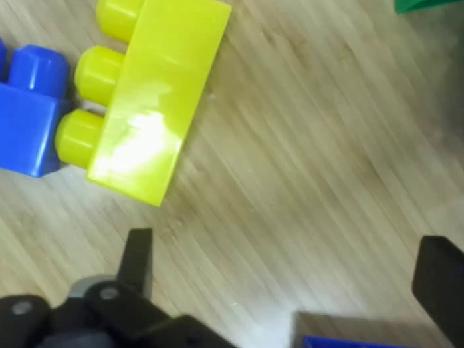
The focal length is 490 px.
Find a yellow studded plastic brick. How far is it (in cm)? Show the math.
Pixel: (145, 83)
Opposite edges: (79, 64), (196, 106)
Apparent span = sqrt((196 - 79)^2 + (106 - 64)^2) = 124 px
Actual span ≈ 5.8 cm
Depth = focal length * actual span / apparent span = 490 * 5.8 / 124 = 22.9 cm
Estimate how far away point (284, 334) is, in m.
0.273
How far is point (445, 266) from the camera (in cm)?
14.2
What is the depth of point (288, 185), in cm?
25.8
